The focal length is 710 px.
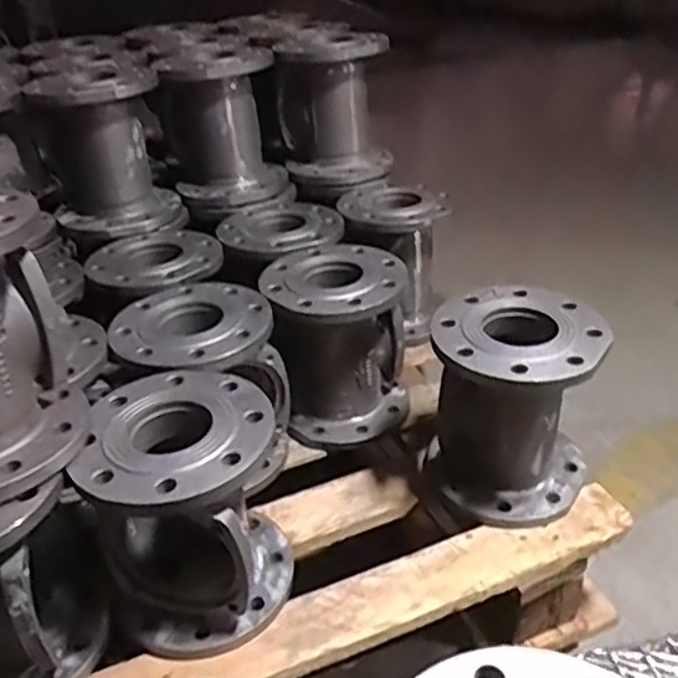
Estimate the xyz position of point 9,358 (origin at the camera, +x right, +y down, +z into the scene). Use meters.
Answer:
(-0.285, 0.017, 0.611)

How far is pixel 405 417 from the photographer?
1.022 metres

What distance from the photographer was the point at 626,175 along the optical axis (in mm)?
2367

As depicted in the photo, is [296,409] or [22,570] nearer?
[22,570]

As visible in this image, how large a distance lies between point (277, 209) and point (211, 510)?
0.617 metres

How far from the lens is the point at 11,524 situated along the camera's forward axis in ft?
1.915

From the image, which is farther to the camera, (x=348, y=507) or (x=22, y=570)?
(x=348, y=507)

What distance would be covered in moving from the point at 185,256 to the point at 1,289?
0.390 metres

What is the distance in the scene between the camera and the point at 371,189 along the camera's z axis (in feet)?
3.751

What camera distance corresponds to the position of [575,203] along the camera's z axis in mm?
2147

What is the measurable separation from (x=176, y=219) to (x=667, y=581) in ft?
2.912

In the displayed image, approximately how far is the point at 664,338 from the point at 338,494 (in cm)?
88.3

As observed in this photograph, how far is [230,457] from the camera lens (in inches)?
25.09

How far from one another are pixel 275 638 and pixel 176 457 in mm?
232

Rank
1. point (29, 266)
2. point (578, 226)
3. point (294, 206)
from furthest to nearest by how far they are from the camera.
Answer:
point (578, 226)
point (294, 206)
point (29, 266)

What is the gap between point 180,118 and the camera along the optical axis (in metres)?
1.165

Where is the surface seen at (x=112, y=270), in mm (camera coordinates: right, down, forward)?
(-324, -99, 1012)

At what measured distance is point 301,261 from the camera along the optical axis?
3.165 feet

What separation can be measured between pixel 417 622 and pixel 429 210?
588mm

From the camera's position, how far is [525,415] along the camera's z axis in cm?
75.7

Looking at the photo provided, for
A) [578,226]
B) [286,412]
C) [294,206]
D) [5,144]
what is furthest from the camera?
[578,226]

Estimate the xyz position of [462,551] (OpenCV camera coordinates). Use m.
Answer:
(0.142, 0.244, 0.810)
